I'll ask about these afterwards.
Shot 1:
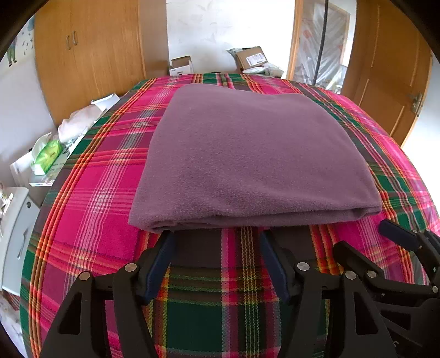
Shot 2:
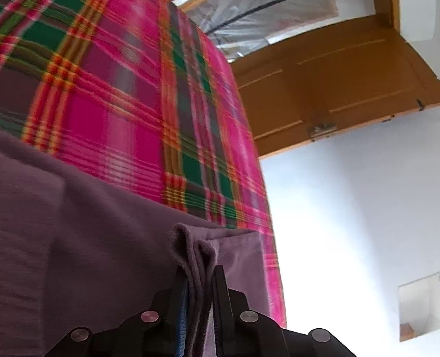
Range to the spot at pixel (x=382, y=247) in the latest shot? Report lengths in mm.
1167 millimeters.
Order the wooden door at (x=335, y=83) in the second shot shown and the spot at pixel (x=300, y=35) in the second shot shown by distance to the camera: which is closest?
The wooden door at (x=335, y=83) in the second shot shown.
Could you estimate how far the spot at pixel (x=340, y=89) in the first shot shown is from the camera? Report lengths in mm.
1396 millimeters.
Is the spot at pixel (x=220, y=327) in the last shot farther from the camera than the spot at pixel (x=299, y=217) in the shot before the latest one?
No.
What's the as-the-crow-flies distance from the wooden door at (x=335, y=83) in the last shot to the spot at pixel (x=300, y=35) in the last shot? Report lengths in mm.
646 millimeters.
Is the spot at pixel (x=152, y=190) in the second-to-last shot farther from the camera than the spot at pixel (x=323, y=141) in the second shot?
No.
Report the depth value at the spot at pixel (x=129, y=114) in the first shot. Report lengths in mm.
281 millimeters.
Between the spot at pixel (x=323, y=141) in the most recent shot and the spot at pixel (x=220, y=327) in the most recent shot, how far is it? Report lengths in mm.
1700 millimeters.
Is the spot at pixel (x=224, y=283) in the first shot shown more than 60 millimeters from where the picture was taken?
Yes.
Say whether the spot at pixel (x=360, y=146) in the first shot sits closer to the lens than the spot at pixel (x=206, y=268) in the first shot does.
No.
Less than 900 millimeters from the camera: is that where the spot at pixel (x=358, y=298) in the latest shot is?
No.
